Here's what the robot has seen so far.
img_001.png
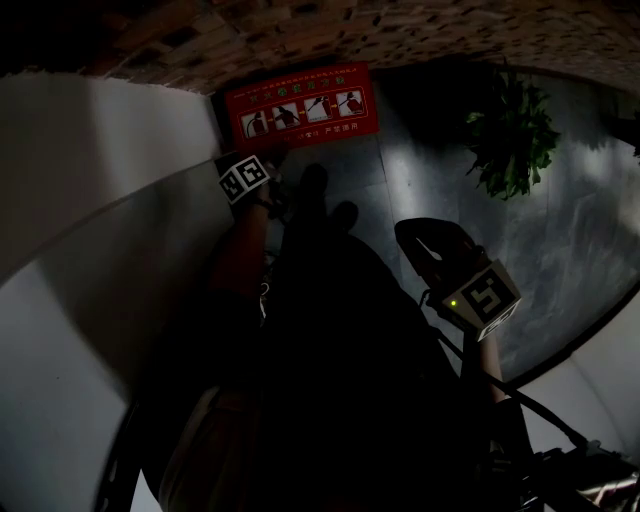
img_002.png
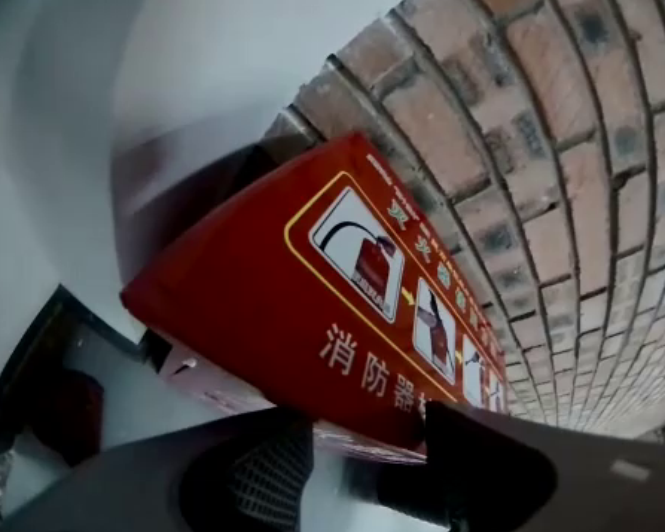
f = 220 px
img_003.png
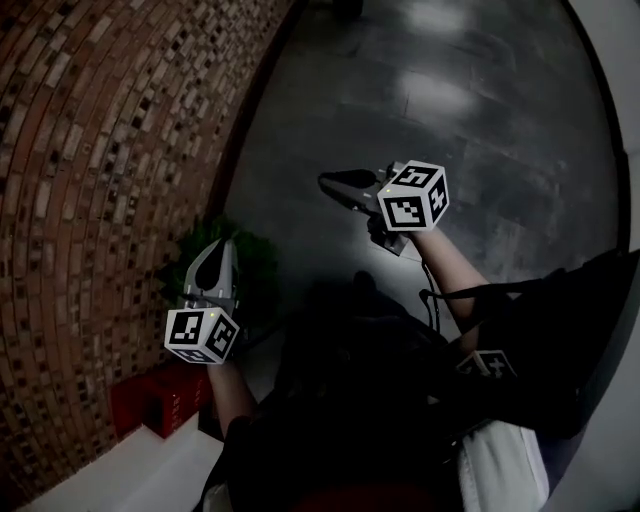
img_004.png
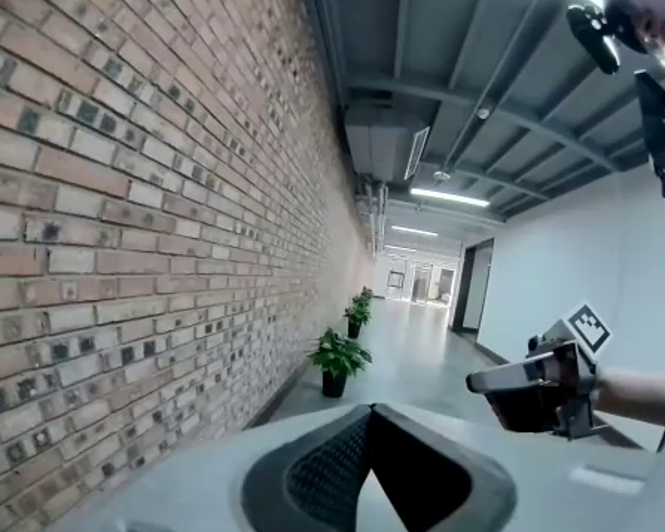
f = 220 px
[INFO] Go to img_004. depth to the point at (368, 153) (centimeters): 237.9
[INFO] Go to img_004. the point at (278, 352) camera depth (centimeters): 160.3
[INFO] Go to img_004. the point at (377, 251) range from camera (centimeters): 404.5
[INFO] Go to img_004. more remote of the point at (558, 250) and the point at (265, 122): point at (558, 250)
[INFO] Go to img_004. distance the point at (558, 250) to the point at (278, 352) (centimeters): 349.7
